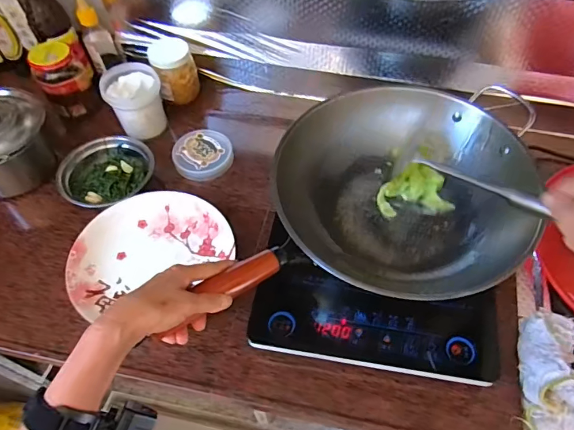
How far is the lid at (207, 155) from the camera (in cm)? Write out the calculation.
Edges: (171, 155), (234, 155)
True span ~ 11.1 cm
Span in pixels = 234 - 171 = 63 px
Focal length ~ 430 px
Distance from the camera = focal length * true span / span in pixels = 430 * 11.1 / 63 = 75.8 cm
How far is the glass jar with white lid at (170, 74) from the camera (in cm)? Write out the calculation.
Edges: (161, 37), (188, 104)
True span ~ 13.7 cm
Span in pixels = sqrt((188 - 161)**2 + (104 - 37)**2) = 72 px
Distance from the camera = focal length * true span / span in pixels = 430 * 13.7 / 72 = 81.8 cm
